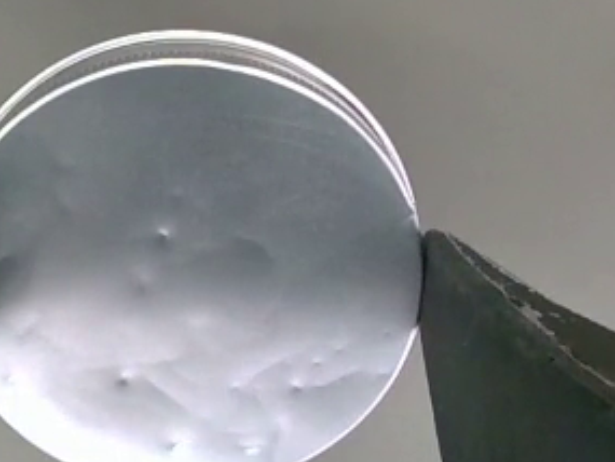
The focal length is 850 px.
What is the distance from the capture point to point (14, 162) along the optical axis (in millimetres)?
128

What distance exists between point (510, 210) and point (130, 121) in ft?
0.455

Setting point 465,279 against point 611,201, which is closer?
point 465,279

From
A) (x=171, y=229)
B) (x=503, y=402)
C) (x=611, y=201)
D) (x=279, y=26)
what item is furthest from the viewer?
(x=611, y=201)

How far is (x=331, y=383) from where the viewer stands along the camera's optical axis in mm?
151

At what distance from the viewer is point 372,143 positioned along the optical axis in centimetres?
13.6

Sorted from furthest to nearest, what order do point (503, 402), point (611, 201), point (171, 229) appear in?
point (611, 201)
point (171, 229)
point (503, 402)

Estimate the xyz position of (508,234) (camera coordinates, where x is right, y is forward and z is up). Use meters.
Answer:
(0.055, 0.242, 0.000)

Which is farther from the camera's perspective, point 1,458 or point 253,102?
point 1,458

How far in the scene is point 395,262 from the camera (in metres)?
0.143

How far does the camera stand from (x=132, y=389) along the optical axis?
0.480 feet

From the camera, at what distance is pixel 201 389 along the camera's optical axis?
0.148 m

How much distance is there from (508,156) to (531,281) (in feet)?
0.141

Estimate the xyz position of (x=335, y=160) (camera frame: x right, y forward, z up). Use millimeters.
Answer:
(4, 135, 11)

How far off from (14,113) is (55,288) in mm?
30

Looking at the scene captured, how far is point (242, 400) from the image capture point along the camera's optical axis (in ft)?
0.491

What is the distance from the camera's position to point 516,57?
0.705ft

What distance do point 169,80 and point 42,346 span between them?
0.167ft

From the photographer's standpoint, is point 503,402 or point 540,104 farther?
point 540,104

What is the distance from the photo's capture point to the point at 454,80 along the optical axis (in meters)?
0.214

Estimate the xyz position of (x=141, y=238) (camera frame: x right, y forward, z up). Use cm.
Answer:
(-2.7, 13.5, -0.1)

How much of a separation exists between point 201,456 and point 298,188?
0.173 feet

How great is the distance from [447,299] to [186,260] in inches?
1.65
